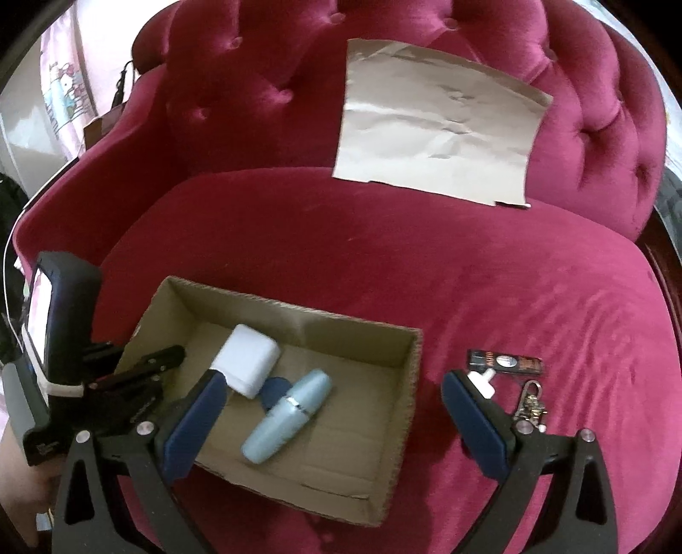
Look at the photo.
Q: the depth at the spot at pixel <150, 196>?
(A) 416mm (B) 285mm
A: (A) 416mm
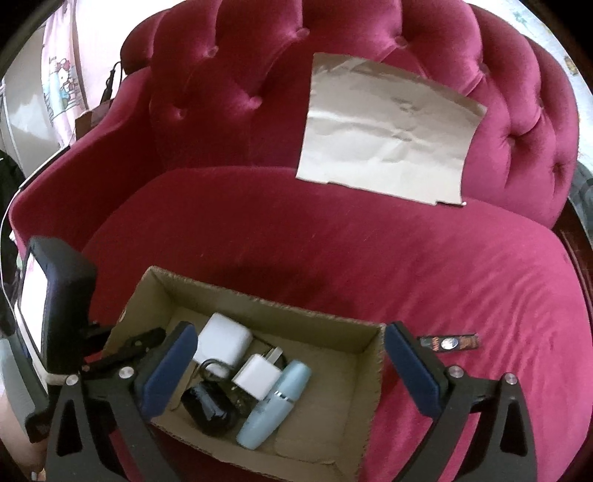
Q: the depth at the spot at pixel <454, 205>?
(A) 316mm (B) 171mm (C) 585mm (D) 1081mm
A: (A) 316mm
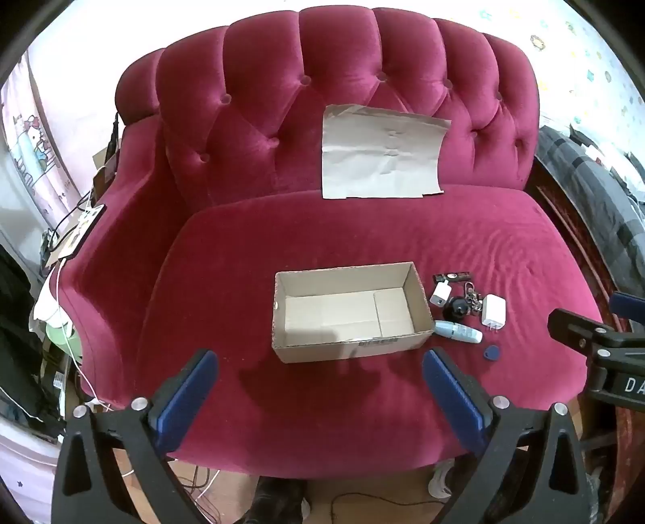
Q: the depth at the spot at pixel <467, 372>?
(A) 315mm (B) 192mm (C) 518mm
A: (A) 315mm
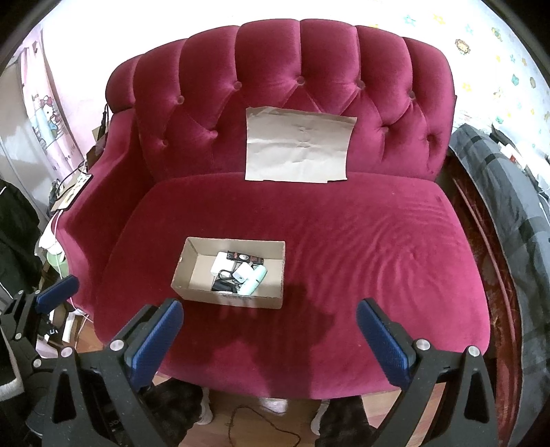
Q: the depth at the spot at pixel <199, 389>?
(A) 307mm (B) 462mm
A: (B) 462mm
